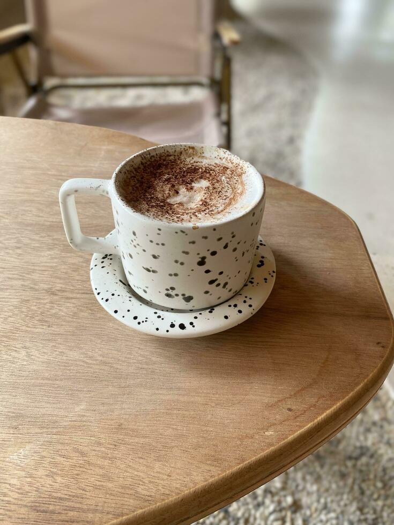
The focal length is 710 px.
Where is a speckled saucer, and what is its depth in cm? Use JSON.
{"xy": [172, 317], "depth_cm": 47.6}
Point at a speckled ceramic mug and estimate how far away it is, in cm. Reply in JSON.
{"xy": [172, 244], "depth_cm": 44.9}
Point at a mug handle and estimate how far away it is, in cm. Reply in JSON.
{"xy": [74, 220], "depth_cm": 50.4}
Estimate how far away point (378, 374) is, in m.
0.467
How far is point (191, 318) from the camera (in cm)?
47.6
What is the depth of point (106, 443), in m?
0.433
